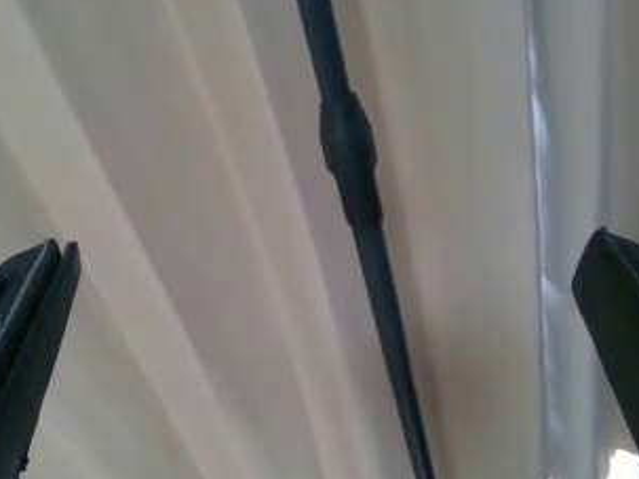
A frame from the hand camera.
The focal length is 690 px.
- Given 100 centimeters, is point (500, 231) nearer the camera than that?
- yes
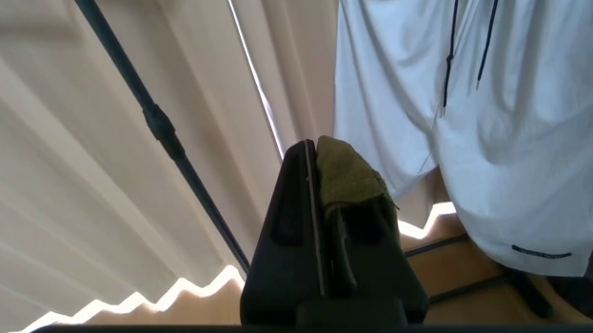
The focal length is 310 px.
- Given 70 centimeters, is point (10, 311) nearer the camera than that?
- no
